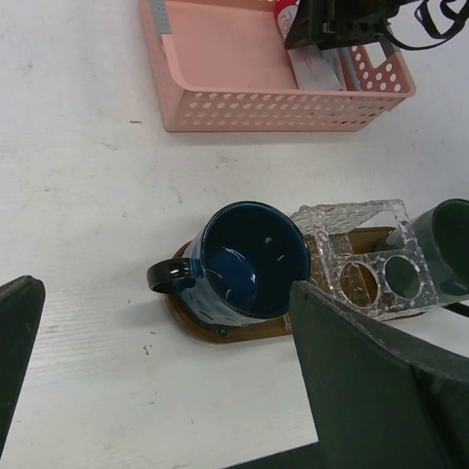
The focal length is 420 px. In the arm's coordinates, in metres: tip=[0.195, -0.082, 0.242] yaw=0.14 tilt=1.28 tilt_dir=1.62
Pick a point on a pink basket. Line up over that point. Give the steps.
Pink basket: at (259, 100)
Spot straight below the gripper: (93, 359)
Error right in the picture ≈ 0.136 m
Error up in the picture ≈ 0.250 m
Picture right, in the arm's axes = (cos(yaw), sin(yaw)) = (cos(0.14), sin(0.14)) = (0.990, 0.140)
Picture up, in the arm's axes = (-sin(yaw), cos(yaw)) = (-0.140, 0.990)
Move = error right × picture right + error up × picture up = 0.136 × (0.990, 0.140) + 0.250 × (-0.140, 0.990) = (0.100, 0.267) m
Goal = tip + move = (0.195, -0.082) + (0.100, 0.267) = (0.295, 0.185) m
Length of the move = √(0.100² + 0.267²) = 0.285 m
Lined up already (within 0.02 m)? 0.285 ≥ 0.02, so no
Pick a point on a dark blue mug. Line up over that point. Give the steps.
Dark blue mug: at (236, 271)
Spot straight below the gripper: (93, 359)
Error right in the picture ≈ 0.118 m
Error up in the picture ≈ 0.078 m
Picture right, in the arm's axes = (cos(yaw), sin(yaw)) = (cos(0.14), sin(0.14)) = (0.990, 0.140)
Picture up, in the arm's axes = (-sin(yaw), cos(yaw)) = (-0.140, 0.990)
Move = error right × picture right + error up × picture up = 0.118 × (0.990, 0.140) + 0.078 × (-0.140, 0.990) = (0.106, 0.094) m
Goal = tip + move = (0.195, -0.082) + (0.106, 0.094) = (0.301, 0.012) m
Length of the move = √(0.106² + 0.094²) = 0.142 m
Lined up already (within 0.02 m)? 0.142 ≥ 0.02, so no
